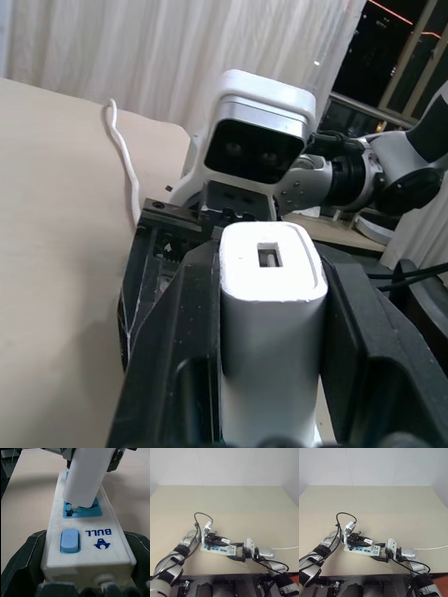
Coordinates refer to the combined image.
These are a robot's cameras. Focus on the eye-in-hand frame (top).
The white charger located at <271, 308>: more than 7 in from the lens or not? No.
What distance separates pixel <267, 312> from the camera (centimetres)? Around 7.2 cm.
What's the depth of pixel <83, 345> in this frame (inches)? Around 6.6 in.
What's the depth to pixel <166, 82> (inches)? Around 57.6 in.
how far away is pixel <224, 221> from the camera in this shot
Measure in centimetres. Around 17.5 cm.
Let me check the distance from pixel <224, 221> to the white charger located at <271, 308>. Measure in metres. Around 0.105 m.
